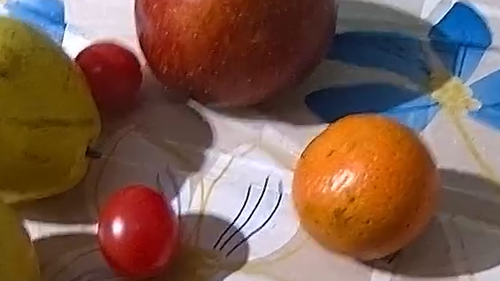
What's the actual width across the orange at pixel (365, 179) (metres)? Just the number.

0.040

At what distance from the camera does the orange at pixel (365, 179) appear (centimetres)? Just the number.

17.2

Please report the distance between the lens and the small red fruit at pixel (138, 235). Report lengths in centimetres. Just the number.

17.9

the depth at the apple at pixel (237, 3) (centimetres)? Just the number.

19.2

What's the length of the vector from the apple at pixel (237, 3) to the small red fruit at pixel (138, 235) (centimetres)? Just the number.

7.6

